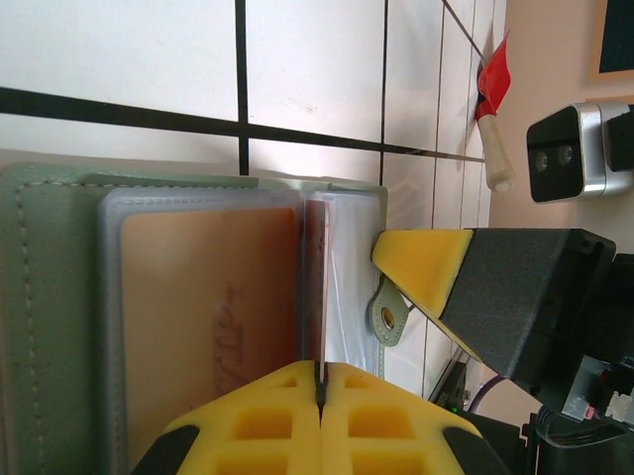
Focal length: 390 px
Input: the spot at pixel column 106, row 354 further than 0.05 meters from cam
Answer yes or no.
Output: Yes
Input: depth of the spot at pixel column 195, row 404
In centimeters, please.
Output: That's 9.5 centimeters.
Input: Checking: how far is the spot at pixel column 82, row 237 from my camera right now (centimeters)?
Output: The depth is 7.1 centimeters.
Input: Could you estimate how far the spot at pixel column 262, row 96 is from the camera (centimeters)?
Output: Estimated at 11.2 centimeters.
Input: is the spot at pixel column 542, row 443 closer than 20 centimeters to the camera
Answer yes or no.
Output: No
